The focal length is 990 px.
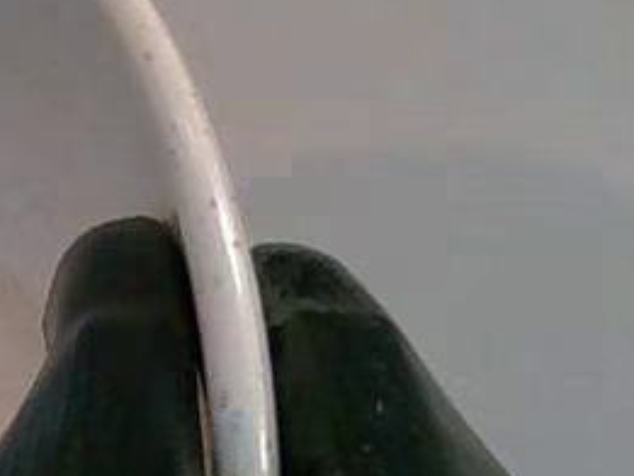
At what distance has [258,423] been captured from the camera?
67 mm

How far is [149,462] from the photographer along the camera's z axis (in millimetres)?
60

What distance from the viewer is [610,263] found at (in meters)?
0.239

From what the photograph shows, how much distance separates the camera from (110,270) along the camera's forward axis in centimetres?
7.6

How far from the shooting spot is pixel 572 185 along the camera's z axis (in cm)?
25.6

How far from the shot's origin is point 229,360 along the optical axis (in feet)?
0.222

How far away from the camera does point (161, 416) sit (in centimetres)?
6.3
